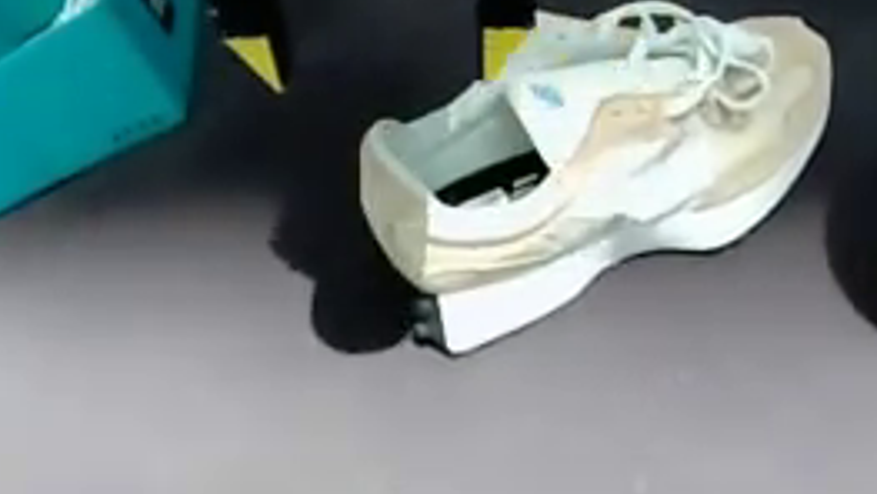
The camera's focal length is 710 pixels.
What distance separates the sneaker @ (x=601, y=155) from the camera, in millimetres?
That's 300 mm.
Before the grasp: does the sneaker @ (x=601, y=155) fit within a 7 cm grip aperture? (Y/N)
N
